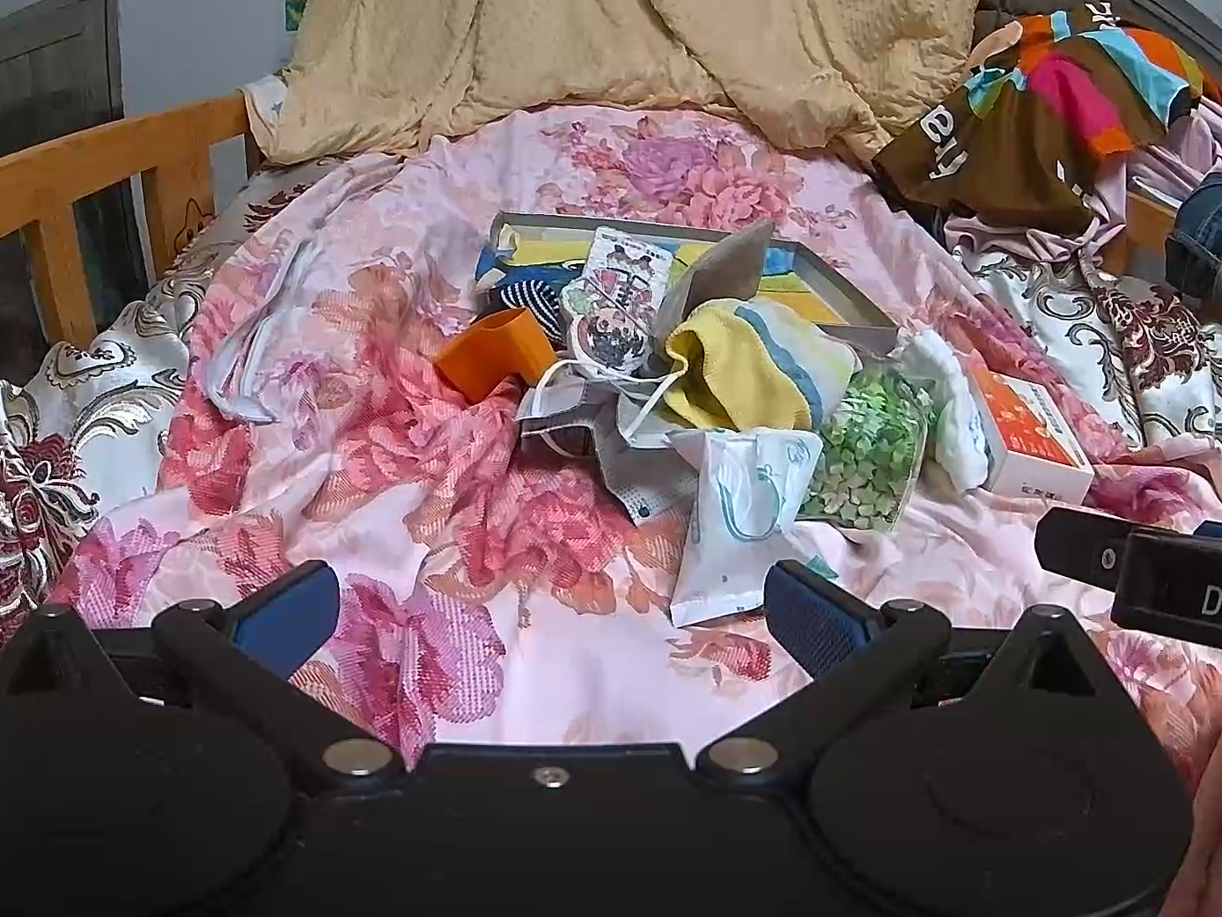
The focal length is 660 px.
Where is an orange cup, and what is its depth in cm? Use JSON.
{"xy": [507, 343], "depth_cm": 35.0}
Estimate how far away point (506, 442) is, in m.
0.323
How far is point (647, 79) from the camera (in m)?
0.841
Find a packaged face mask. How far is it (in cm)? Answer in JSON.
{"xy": [756, 475], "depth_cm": 26.9}
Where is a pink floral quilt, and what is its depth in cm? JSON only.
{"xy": [502, 594], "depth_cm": 24.3}
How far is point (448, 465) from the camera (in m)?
0.316
